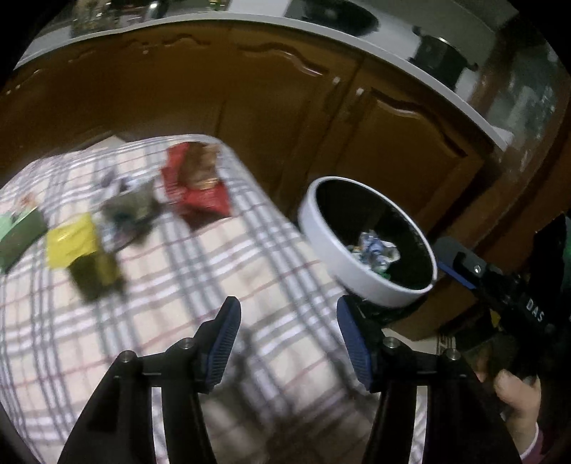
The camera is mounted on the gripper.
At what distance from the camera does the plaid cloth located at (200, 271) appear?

5.9 inches

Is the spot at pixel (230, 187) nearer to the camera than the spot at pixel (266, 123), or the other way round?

the spot at pixel (230, 187)

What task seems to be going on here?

Putting crumpled wrappers in a bin

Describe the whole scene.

A table covered with a light checked cloth has several crumpled red, yellow, grey and green items on it, beside a round white container with a dark inside. Brown wooden cabinets and a counter with dark cookware are behind it. Black gripper fingers show at the bottom, and part of a hand is at the right.

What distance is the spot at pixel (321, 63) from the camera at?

17.3 inches

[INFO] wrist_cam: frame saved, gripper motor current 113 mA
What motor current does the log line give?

113 mA

